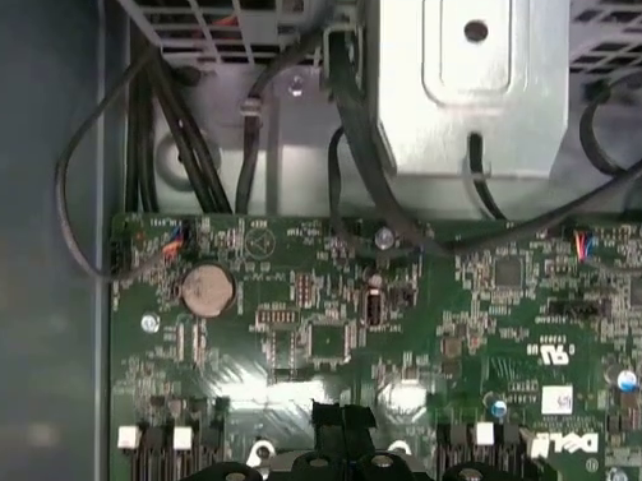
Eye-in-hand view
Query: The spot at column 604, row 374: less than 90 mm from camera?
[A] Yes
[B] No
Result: B
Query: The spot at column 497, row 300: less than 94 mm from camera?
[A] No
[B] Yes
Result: A
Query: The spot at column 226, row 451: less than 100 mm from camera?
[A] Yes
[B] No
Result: B
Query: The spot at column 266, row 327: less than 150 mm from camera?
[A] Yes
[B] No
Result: B
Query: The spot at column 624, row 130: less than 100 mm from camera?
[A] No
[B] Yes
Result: A
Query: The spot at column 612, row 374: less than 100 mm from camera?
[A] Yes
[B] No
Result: B
